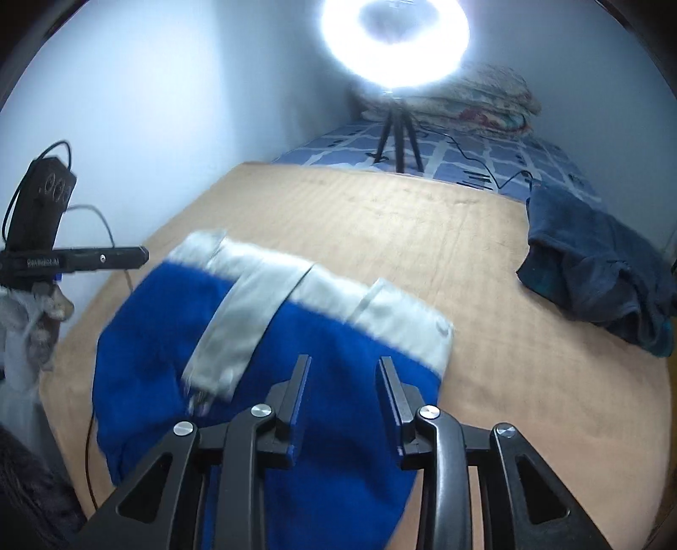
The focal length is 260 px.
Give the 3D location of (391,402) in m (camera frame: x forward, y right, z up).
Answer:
(0.081, 0.017, -0.038)

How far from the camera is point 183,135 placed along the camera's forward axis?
16.01 inches

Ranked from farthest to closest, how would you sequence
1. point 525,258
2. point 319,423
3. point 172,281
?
point 525,258
point 172,281
point 319,423

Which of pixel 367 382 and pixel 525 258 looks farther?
pixel 525 258

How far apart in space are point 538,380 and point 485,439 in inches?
7.00

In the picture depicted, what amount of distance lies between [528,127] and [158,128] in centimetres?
116.2

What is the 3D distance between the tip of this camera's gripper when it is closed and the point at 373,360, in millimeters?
42

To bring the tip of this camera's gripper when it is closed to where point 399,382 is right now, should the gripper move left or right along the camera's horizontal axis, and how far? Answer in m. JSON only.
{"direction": "right", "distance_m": 0.021}

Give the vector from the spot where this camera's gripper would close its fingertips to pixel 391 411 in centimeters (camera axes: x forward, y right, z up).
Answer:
(-5.2, 1.6, -0.4)

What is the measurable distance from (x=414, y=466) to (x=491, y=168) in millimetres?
704

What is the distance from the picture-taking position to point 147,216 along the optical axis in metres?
0.411

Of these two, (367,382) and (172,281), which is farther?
(172,281)

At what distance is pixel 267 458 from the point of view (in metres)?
0.061

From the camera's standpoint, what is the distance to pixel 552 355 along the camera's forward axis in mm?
184

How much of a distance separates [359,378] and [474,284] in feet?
0.613

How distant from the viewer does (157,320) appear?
0.589ft

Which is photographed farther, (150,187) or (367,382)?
(150,187)

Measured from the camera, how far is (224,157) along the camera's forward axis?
52.4 cm

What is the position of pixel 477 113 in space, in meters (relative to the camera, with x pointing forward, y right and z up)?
(0.709, 0.521, 0.659)

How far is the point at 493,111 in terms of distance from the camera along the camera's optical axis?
67.2 cm

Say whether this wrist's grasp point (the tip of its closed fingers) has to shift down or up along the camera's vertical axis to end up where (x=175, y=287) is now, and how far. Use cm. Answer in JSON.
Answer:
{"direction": "up", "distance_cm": 3.8}

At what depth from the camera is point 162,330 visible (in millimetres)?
176

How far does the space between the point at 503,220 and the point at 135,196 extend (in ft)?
2.189

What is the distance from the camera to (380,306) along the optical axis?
202mm

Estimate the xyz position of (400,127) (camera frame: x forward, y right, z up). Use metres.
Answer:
(0.449, 0.125, 0.332)

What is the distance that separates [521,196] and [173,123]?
2.487 ft

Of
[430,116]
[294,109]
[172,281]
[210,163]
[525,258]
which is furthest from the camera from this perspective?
[430,116]
